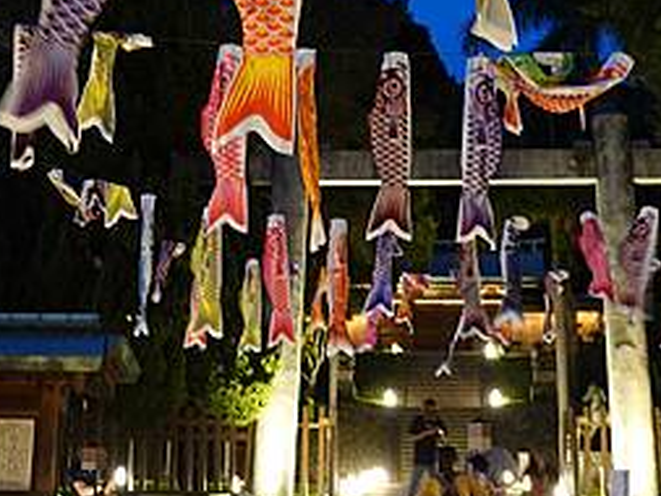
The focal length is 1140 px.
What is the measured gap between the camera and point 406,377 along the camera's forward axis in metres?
39.3

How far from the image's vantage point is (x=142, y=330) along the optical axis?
59.4 ft

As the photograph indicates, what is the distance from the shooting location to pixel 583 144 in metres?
18.7

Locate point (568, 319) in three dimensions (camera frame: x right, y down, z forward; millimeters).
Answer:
(5810, 1746, 27572)

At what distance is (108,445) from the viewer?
1840cm

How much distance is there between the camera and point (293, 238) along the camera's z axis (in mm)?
18261

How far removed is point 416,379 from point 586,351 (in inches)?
241

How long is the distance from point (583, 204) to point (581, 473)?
8.85 meters

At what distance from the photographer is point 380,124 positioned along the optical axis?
15.7 meters

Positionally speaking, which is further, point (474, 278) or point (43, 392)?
point (474, 278)

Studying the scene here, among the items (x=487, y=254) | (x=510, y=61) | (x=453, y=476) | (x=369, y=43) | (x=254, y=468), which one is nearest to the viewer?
(x=453, y=476)

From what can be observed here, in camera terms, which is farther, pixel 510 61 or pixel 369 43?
pixel 369 43

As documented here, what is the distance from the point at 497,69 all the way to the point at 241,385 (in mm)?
8621

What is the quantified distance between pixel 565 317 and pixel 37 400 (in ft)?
50.2

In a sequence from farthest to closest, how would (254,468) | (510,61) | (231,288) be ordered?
1. (231,288)
2. (254,468)
3. (510,61)

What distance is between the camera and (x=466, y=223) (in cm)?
1536

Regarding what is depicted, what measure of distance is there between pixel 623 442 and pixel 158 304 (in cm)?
811

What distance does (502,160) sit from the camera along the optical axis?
59.7 feet

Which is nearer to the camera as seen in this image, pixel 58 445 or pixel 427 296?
pixel 58 445

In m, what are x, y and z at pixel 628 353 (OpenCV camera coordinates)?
(4.65, 1.65, 17.59)

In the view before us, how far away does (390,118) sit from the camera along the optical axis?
1553 cm

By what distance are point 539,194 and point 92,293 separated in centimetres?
1330

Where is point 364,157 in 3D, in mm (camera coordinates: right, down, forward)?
(567, -1481, 18574)
